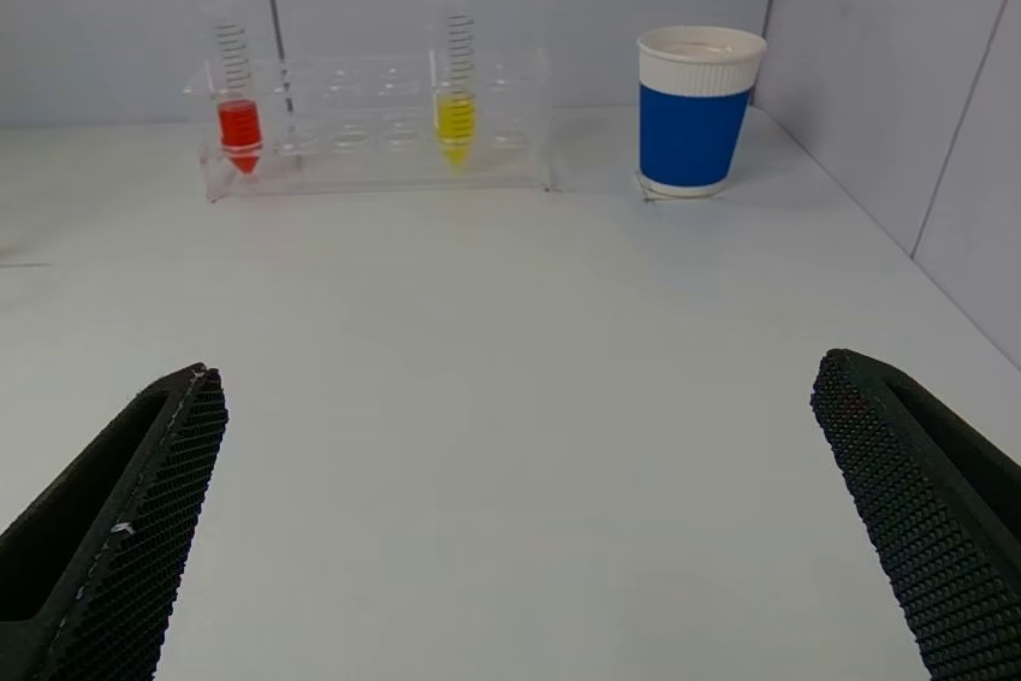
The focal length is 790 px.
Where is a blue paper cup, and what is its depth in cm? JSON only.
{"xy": [701, 59], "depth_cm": 45.5}
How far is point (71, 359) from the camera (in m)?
0.39
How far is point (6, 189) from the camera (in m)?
0.57
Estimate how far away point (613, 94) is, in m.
0.67
